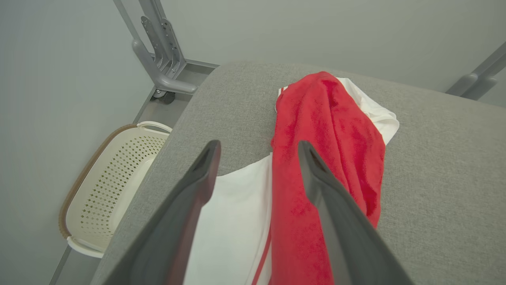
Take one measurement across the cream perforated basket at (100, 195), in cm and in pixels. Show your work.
Real span ≈ 31.7 cm
Edge pixels: (72, 248), (141, 122)
Span in pixels = √((141 − 72)² + (248 − 122)²) = 144 px
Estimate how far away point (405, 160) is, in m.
0.23
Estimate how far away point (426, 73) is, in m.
0.56
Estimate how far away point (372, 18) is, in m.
0.49
